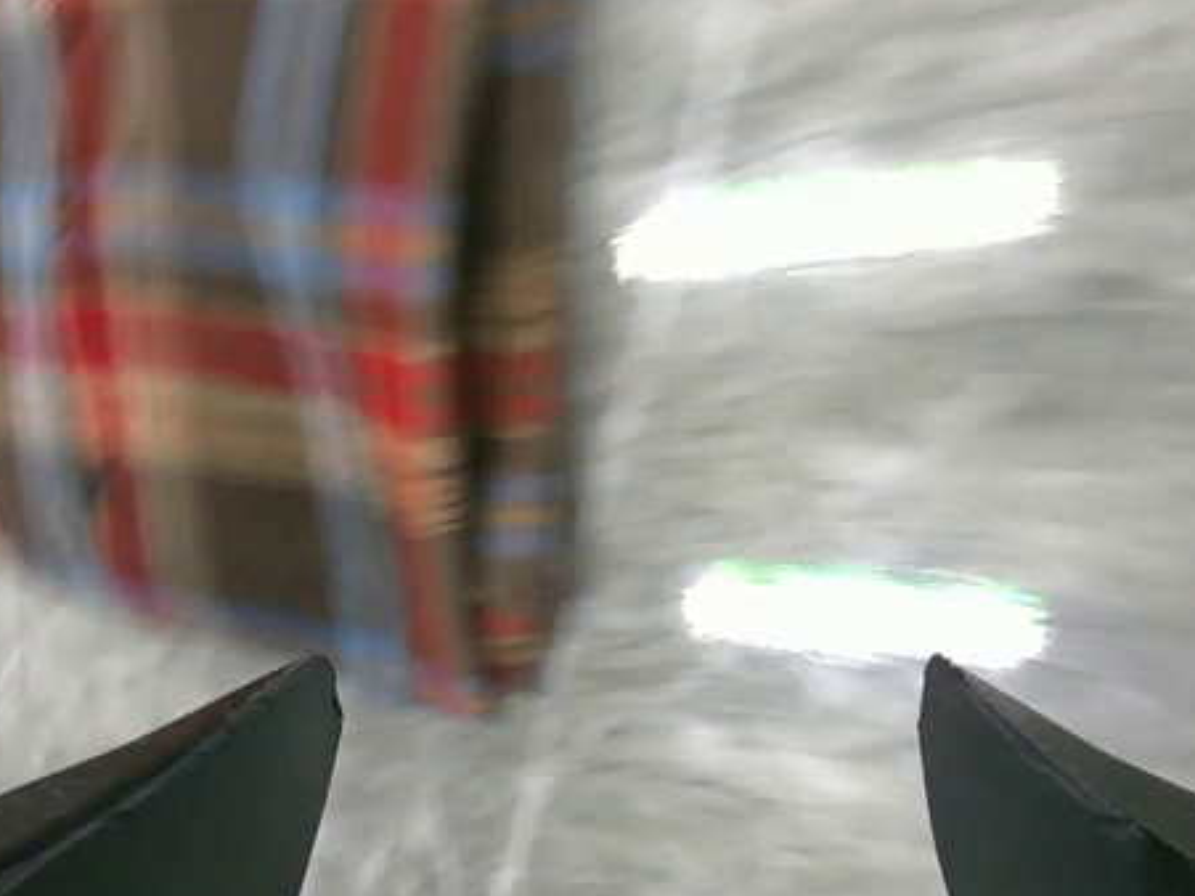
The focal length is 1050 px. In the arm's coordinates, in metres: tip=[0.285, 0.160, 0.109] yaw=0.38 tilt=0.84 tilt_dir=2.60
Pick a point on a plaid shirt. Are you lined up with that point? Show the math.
Plaid shirt: pixel (218, 186)
Going straight down, the gripper lands at: (897, 552)
Offset right in the image ≈ -0.163 m
Offset up in the image ≈ 0.082 m
Image right, in the arm's axes = (cos(yaw), sin(yaw)) = (cos(0.38), sin(0.38)) = (0.929, 0.371)
Image up, in the arm's axes = (-sin(yaw), cos(yaw)) = (-0.371, 0.929)
Move = offset right × image right + offset up × image up = -0.163 × (0.929, 0.371) + 0.082 × (-0.371, 0.929) = (-0.182, 0.016) m
New position = tip + move = (0.285, 0.160) + (-0.182, 0.016) = (0.103, 0.176) m
Length of the move = √((-0.182)² + 0.016²) = 0.183 m
Lined up (within 0.02 m)? 0.183 ≥ 0.02, so no
